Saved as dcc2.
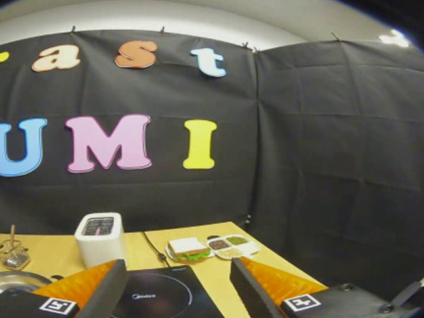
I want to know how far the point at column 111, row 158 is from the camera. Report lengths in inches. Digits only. 31.8
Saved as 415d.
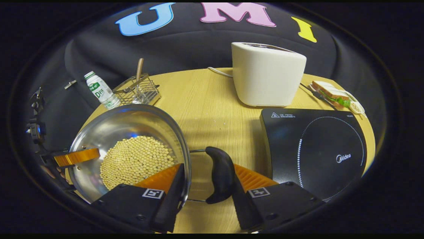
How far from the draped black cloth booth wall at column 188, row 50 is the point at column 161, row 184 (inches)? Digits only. 25.6
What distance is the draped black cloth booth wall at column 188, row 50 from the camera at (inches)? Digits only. 19.4
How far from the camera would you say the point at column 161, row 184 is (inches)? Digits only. 3.1
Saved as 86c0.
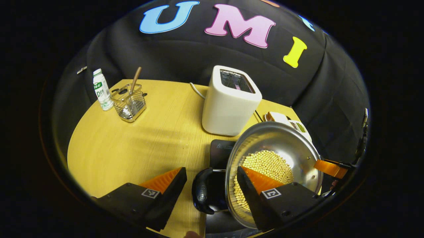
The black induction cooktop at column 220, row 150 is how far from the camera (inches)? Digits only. 9.0
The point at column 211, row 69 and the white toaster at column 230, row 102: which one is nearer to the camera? white toaster at column 230, row 102
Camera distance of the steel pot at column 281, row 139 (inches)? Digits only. 8.9
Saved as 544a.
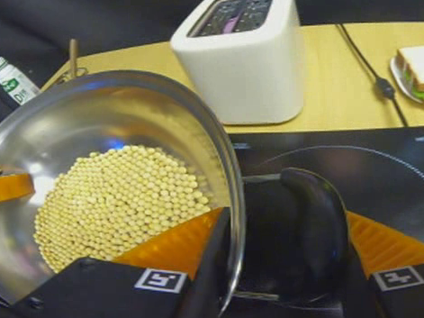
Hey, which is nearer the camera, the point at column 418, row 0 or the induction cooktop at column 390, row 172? induction cooktop at column 390, row 172
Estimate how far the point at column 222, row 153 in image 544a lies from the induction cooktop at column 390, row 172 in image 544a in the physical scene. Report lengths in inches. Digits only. 6.1
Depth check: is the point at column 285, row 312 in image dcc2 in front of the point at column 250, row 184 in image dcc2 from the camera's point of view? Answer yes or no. Yes.
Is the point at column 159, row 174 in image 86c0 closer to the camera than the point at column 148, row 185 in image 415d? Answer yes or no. No.
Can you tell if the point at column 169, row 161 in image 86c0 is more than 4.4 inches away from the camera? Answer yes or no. Yes.
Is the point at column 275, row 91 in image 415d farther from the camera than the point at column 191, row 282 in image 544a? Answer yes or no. Yes.
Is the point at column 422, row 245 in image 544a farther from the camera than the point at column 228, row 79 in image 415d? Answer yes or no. No.
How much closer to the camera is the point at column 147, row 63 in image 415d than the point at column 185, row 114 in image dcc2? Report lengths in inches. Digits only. 17.5
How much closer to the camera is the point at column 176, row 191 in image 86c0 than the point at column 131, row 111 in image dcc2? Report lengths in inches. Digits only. 29.5
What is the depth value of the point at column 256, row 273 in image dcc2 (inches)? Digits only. 4.2
